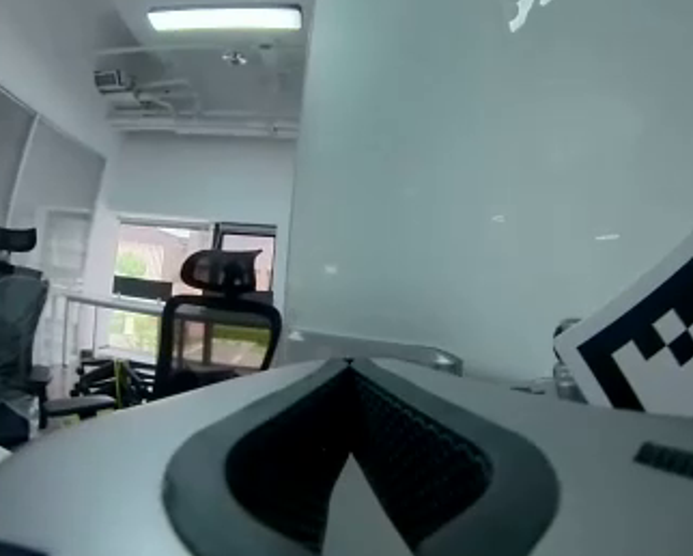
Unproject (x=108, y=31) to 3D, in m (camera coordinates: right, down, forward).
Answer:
(-2.703, -2.589, 2.446)

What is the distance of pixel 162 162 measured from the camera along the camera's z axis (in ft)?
11.691

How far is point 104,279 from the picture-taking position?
353.2 cm

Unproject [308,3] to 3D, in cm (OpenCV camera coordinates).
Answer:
(-36.0, -251.0, 231.5)

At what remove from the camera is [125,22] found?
7.856 ft

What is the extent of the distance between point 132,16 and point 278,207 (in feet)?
8.901

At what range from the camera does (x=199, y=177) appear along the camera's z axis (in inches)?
142.33

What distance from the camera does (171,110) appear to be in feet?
10.568

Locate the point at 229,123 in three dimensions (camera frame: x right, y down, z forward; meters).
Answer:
(-1.376, -1.737, 3.334)

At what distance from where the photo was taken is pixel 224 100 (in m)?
3.444

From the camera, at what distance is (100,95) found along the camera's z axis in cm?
285.1

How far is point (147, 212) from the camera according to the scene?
358.9 cm

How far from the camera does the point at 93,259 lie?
343.4 centimetres
